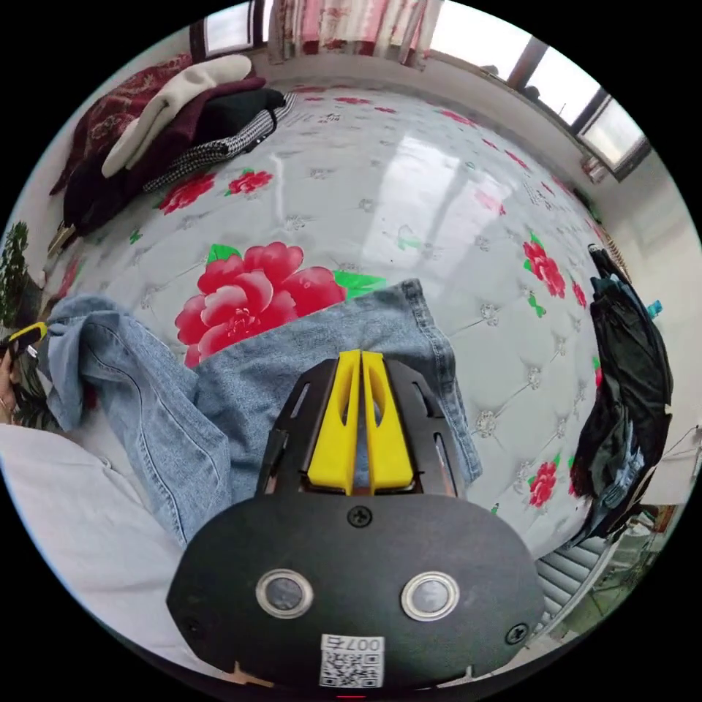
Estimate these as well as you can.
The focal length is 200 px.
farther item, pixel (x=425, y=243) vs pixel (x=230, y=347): pixel (x=425, y=243)
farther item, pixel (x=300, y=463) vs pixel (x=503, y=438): pixel (x=503, y=438)
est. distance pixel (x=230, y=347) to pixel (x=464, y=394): 232 mm
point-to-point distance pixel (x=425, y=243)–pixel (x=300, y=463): 265 mm
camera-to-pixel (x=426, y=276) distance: 213 mm
